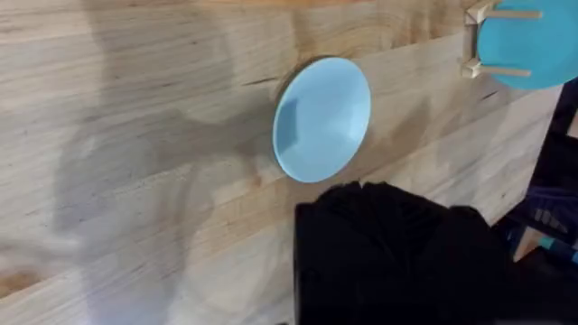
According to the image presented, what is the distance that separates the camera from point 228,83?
0.761 feet

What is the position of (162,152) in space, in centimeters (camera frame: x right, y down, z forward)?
(-8.4, -0.9, 22.2)

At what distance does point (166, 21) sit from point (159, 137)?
72 millimetres

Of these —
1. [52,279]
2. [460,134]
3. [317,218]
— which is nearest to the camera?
[317,218]

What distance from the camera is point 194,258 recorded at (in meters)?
0.271

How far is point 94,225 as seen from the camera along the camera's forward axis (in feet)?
0.697

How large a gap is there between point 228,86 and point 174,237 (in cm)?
12.2

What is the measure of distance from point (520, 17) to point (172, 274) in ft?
1.403

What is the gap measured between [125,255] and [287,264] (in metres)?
0.169

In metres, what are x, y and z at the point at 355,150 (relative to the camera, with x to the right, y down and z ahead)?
(0.070, -0.016, 0.332)

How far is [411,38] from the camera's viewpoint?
335 mm

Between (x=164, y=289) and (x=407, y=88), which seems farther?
(x=407, y=88)

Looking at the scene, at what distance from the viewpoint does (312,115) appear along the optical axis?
28.4 cm

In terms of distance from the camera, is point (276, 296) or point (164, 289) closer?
point (164, 289)

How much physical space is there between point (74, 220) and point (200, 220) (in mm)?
86

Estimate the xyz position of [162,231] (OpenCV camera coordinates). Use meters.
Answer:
(-0.092, 0.049, 0.244)

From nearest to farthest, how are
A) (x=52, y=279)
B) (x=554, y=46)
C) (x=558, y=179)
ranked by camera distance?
(x=52, y=279), (x=554, y=46), (x=558, y=179)

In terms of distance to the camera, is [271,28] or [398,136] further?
[398,136]

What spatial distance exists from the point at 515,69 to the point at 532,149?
0.432 meters

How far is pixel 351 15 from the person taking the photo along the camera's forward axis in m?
0.277

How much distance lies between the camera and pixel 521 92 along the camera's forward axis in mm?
562

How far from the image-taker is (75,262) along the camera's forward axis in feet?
0.702

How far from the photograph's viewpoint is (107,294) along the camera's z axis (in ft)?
0.775
